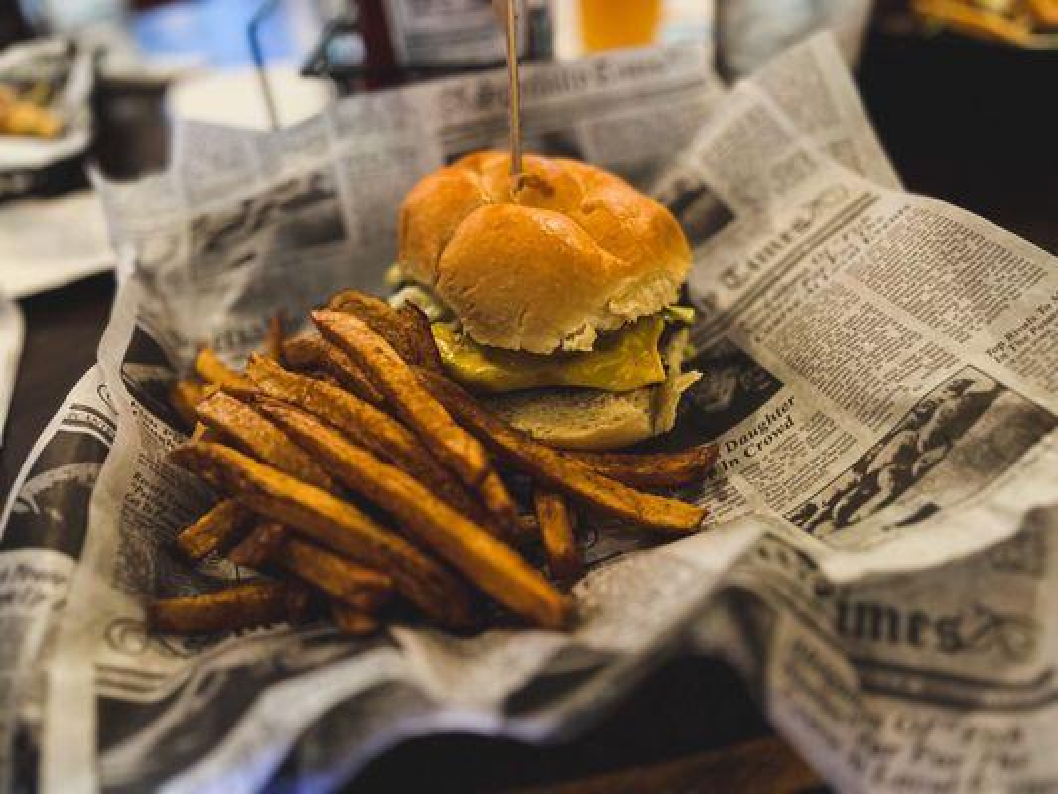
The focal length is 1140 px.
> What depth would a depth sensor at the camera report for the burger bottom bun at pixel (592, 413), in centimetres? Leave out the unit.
42
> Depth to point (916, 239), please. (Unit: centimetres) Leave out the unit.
44
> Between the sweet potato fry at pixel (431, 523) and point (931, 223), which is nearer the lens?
sweet potato fry at pixel (431, 523)
